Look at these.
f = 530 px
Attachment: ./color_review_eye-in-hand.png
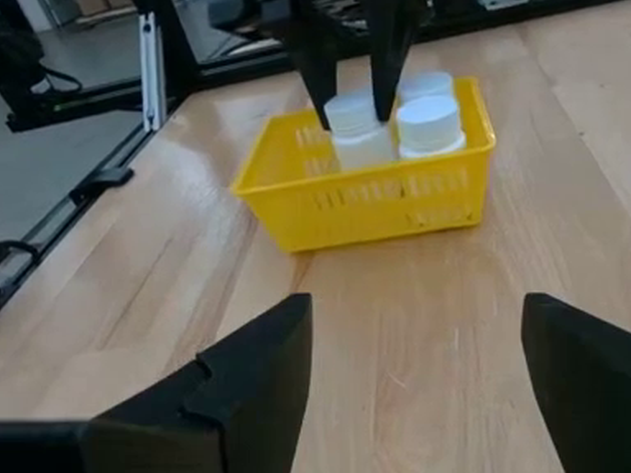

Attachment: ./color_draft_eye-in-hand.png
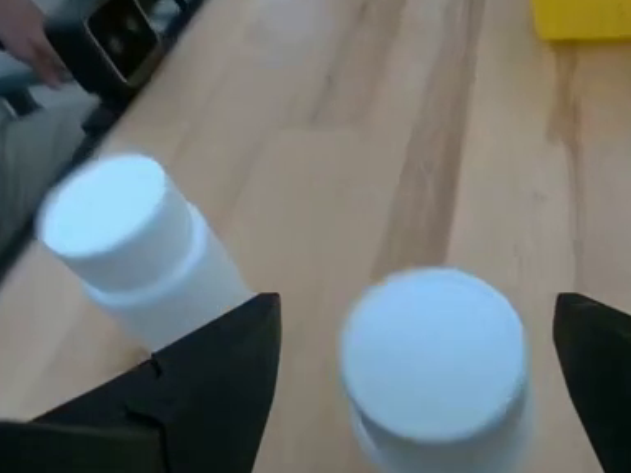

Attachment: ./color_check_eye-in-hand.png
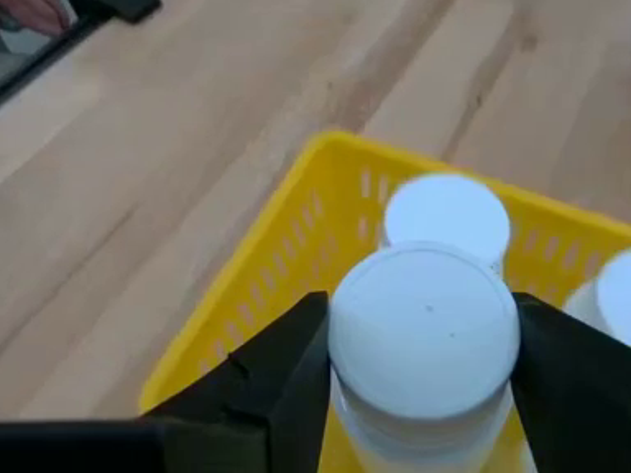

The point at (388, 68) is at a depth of 0.293 m.
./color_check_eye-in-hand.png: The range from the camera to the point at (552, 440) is 0.079 m.
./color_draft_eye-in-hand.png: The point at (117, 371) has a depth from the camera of 0.204 m.
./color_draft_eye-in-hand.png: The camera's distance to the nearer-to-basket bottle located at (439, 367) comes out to 0.097 m.
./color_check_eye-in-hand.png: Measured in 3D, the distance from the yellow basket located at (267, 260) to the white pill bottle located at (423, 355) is 0.089 m.
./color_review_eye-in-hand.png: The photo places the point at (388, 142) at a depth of 0.344 m.
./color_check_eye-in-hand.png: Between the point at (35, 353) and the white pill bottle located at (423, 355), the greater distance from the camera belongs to the point at (35, 353).
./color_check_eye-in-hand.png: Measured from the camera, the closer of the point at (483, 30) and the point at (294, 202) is the point at (294, 202).
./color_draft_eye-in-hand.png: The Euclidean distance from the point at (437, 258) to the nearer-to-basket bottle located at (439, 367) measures 0.104 m.
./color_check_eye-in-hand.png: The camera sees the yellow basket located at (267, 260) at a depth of 0.177 m.
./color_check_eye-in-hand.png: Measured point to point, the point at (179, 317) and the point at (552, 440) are 0.170 m apart.
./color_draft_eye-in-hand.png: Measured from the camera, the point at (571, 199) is 0.198 m away.
